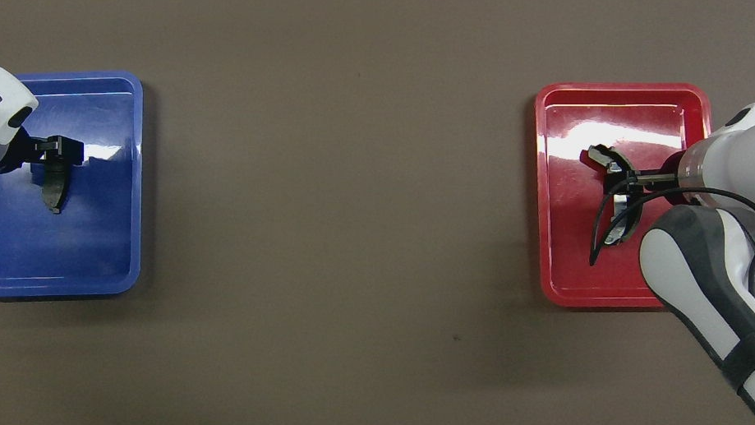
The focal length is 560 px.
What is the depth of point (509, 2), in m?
0.890
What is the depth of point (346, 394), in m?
0.821
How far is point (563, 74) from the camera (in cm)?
87.9
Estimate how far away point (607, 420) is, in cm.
81.8
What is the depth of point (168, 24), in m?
0.889
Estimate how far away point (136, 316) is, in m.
0.839
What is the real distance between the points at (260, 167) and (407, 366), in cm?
37.2
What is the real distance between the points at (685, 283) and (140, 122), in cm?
73.8
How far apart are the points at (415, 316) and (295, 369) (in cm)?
19.4
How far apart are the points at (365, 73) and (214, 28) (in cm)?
25.1
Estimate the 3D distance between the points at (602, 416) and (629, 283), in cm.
19.8
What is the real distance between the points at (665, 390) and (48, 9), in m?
1.104
